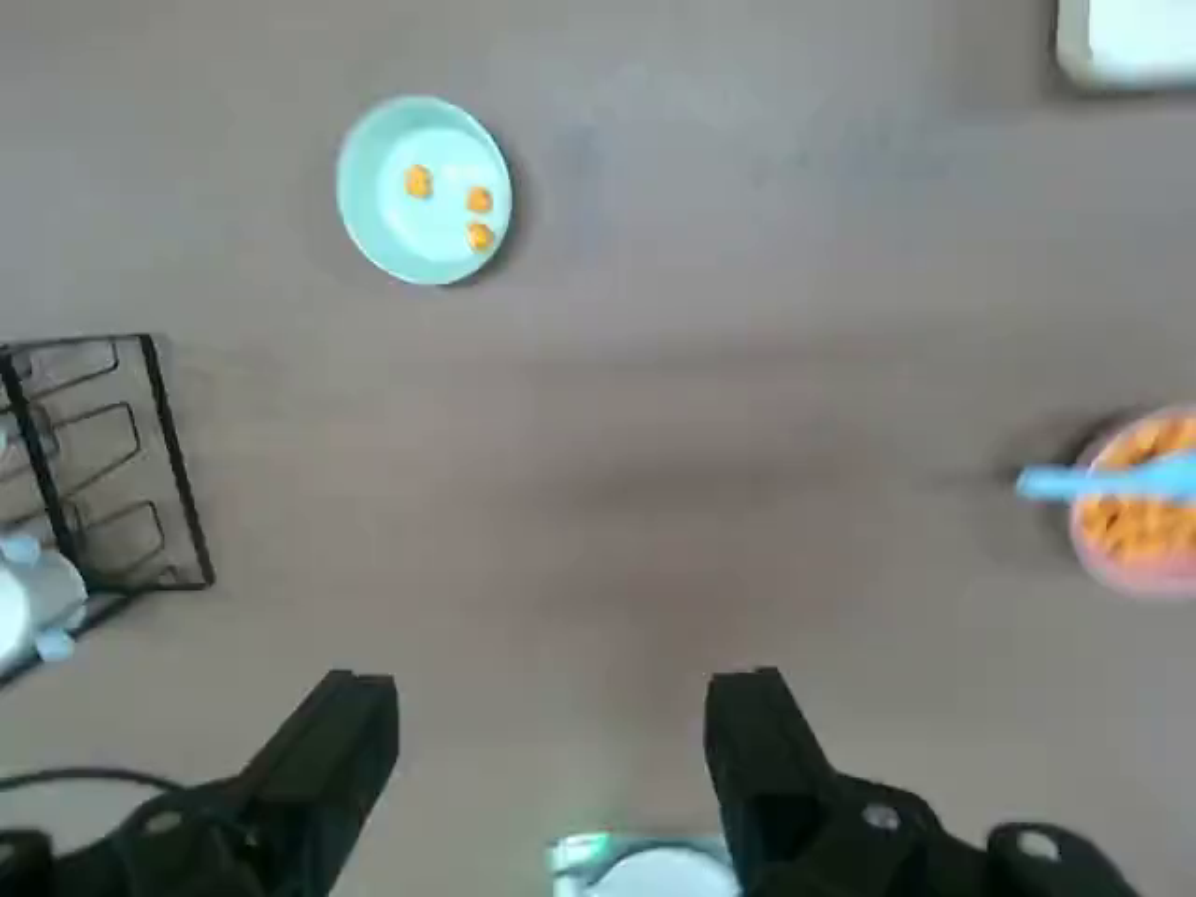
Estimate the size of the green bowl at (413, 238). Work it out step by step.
True span: about 12.2 cm
Edge pixels: (424, 98), (424, 283)
Apparent span = 283 - 98 = 185 px
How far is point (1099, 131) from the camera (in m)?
0.481
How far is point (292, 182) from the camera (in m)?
0.534
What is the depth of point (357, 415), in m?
0.587
